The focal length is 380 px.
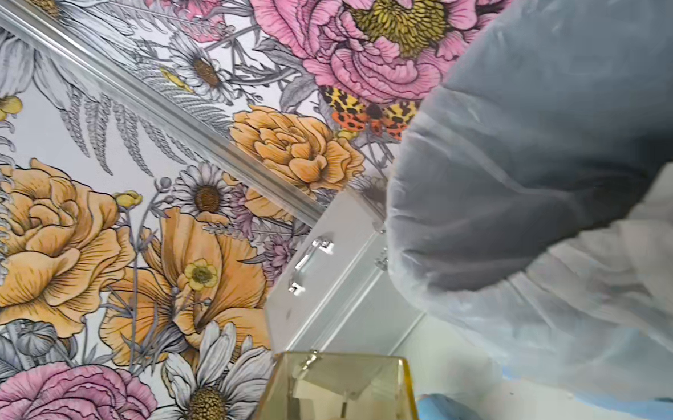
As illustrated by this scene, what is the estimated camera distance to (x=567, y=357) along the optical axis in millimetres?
162

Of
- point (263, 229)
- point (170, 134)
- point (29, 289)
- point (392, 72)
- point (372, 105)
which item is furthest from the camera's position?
point (263, 229)

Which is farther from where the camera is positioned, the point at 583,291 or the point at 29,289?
the point at 29,289

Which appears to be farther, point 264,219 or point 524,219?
point 264,219

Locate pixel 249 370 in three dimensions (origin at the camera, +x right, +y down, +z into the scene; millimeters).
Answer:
(-174, 299, 743)

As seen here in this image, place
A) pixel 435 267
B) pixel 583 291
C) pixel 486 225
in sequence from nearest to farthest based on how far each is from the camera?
pixel 583 291 → pixel 435 267 → pixel 486 225

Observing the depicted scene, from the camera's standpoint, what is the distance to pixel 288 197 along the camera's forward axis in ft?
2.67

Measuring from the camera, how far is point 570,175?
34.3 cm

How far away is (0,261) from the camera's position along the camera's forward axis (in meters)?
0.56

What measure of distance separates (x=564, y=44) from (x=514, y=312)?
8.38 inches

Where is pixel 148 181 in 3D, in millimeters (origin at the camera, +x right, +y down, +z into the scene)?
(-342, -46, 686)

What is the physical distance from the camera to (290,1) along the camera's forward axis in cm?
43.4

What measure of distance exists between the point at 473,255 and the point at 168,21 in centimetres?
49.7

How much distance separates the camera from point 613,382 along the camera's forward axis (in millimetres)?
161

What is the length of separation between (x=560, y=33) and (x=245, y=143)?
565 millimetres

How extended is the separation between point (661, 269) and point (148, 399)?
0.73 m

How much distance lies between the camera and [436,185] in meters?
0.30

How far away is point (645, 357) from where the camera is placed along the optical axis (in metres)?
0.14

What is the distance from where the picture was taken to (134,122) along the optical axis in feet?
2.26

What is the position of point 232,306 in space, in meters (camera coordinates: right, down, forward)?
(-0.205, 0.179, 0.742)

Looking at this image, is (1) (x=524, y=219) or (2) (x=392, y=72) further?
(2) (x=392, y=72)

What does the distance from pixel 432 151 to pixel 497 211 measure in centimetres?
6.8

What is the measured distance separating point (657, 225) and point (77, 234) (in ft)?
2.36
